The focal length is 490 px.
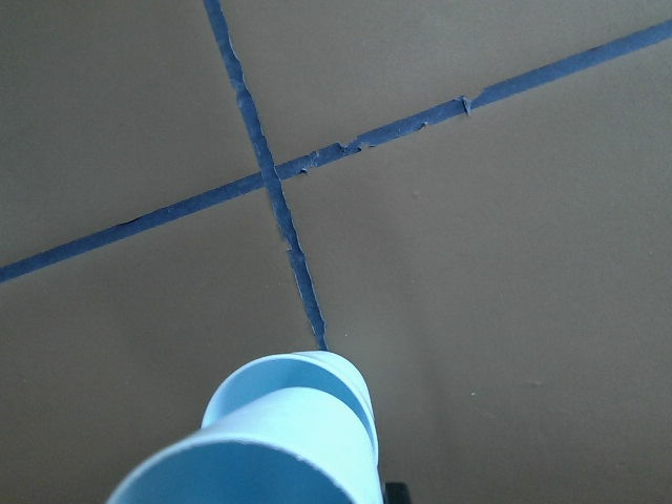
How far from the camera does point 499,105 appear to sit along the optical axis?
28.7cm

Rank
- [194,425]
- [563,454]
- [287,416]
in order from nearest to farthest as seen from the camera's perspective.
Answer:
[287,416] → [563,454] → [194,425]

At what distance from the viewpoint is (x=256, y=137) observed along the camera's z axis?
11.98 inches

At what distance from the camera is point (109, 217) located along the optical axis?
31.4 centimetres

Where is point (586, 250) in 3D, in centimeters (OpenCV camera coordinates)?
(14.1, 0.0, 27.5)

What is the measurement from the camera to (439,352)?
28.2cm

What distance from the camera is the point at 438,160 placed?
0.289m

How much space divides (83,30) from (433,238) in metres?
0.270

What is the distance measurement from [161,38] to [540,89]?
0.241 meters

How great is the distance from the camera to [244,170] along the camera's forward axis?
0.998 ft

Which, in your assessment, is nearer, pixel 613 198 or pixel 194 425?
pixel 613 198

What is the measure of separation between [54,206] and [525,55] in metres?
0.312

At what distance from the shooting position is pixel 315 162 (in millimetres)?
299

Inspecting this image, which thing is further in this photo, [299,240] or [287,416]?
[299,240]

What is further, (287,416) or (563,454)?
(563,454)

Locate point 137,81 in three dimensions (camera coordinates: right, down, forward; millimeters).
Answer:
(-131, -111, 318)

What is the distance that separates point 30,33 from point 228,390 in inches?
11.07

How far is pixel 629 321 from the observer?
27.0 cm

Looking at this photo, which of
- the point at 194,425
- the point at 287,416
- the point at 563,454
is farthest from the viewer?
the point at 194,425

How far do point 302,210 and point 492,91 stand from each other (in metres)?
0.133

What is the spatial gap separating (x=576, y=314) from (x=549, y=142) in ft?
0.328

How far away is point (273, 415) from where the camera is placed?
0.487ft

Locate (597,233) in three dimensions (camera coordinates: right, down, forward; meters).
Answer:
(0.148, -0.010, 0.275)
